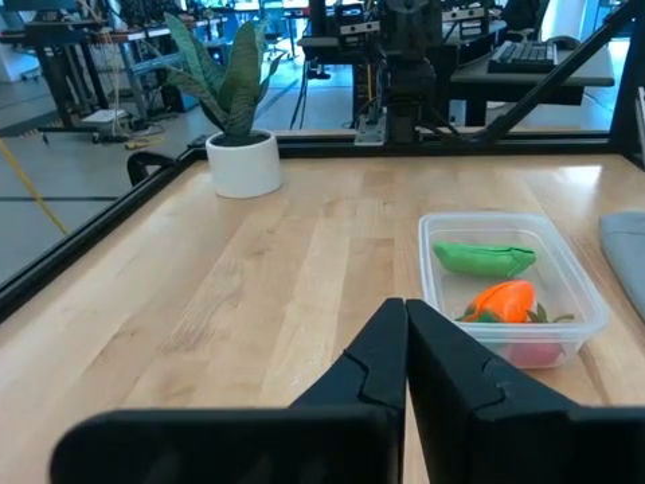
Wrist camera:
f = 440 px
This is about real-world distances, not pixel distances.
[INFO] line length point (x=398, y=67) to point (x=352, y=203): 0.244 metres
[INFO] lens-to-point (x=634, y=261) distance: 0.370 metres
[INFO] point (x=169, y=418) observed depth: 0.037 metres
[INFO] point (x=253, y=309) depth (from camera): 0.394 metres
[INFO] point (x=398, y=67) depth (from camera): 0.657 metres
